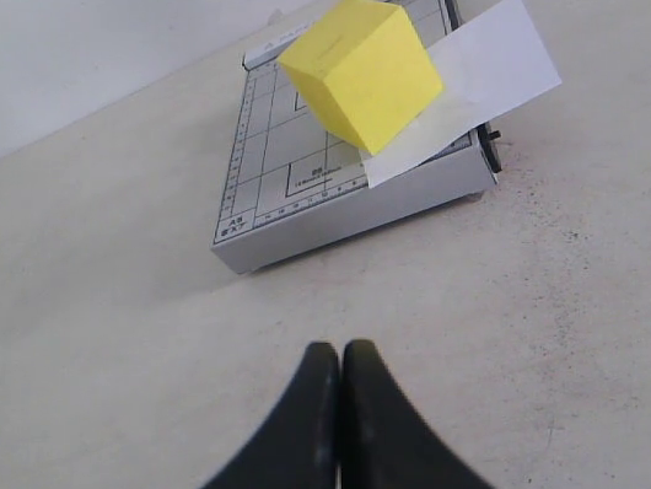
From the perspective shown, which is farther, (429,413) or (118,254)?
(118,254)

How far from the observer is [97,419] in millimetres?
401

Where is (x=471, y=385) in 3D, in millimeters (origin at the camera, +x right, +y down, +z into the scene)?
(67, 65, 281)

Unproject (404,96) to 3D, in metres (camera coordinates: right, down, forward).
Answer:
(0.046, -0.086, 0.347)

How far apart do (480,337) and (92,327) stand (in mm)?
307

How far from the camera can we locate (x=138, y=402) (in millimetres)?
391

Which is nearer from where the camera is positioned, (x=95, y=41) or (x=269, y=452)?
(x=269, y=452)

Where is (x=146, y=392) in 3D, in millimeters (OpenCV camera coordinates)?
(-113, 93, 393)

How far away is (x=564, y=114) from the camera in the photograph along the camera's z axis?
0.354 m

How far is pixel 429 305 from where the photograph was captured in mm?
320

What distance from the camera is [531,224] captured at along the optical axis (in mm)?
318

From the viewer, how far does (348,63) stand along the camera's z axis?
0.322 m

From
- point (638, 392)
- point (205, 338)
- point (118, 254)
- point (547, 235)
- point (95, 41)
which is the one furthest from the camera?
point (95, 41)

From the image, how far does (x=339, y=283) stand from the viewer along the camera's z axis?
0.364 meters

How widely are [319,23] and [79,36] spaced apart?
1.392 ft

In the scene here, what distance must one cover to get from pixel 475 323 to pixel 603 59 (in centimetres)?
19.2

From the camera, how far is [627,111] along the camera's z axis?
33.1 cm

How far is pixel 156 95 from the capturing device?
2.297ft

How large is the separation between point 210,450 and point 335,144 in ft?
0.638

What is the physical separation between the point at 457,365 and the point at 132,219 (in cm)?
35.4

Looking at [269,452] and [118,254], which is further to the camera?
[118,254]

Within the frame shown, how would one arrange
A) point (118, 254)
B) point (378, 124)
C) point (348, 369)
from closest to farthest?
point (348, 369)
point (378, 124)
point (118, 254)

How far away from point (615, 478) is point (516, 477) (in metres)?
0.037
